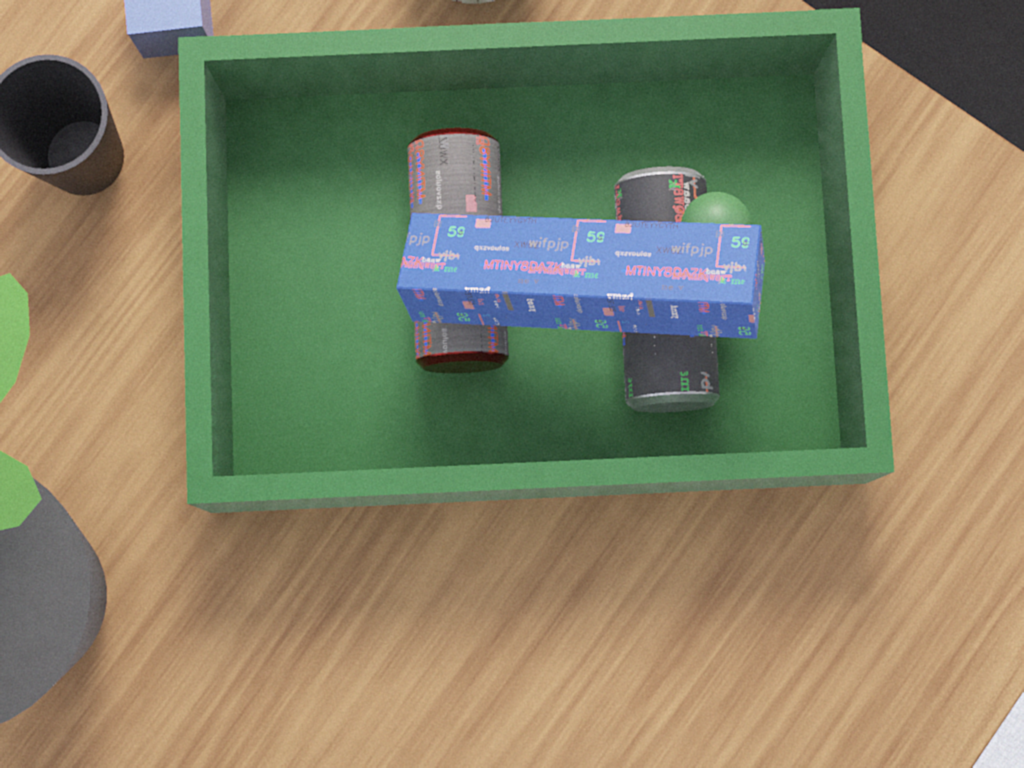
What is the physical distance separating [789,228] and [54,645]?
1.567 ft

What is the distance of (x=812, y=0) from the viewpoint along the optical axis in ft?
6.007

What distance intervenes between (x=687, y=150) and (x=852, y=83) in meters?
0.112

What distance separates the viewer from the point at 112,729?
98.0 centimetres

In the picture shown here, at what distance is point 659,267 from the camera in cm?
89.0

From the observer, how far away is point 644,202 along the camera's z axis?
96.8 cm

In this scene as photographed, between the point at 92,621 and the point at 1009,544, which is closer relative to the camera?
the point at 92,621

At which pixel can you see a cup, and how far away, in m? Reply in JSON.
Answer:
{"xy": [59, 125], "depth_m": 1.020}

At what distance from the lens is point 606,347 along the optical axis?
100.7 centimetres

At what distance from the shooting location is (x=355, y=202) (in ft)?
3.345

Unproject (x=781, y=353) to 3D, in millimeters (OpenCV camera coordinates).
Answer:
(158, -18, 1007)

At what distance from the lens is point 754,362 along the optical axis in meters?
1.006

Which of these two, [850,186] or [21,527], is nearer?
[21,527]

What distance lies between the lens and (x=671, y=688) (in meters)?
0.983

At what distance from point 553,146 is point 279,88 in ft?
0.541

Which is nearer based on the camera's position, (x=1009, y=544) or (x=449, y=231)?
(x=449, y=231)

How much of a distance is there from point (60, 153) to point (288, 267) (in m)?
0.153

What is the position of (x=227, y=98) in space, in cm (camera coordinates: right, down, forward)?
(-16.9, -17.0, 102.6)
